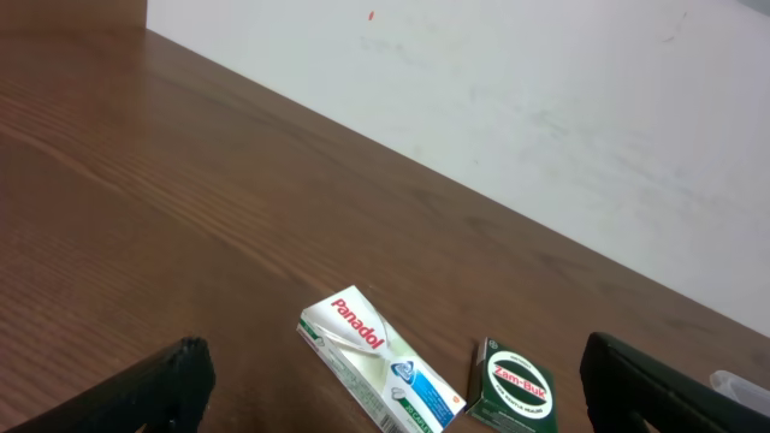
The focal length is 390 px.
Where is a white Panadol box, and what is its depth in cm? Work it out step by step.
Position in the image: (413, 403)
Edge pixels: (350, 391), (403, 341)
Size in pixels = sqrt((403 - 350)**2 + (391 - 341)**2) = 73 px
Physical size ~ 4.9 cm
Depth = focal length * physical size / size in pixels = 390 * 4.9 / 73 = 26.2 cm
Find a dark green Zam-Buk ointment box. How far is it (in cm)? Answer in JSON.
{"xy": [511, 403], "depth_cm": 28.1}
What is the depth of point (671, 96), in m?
0.499
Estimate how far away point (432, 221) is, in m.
0.495
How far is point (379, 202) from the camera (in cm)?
48.5
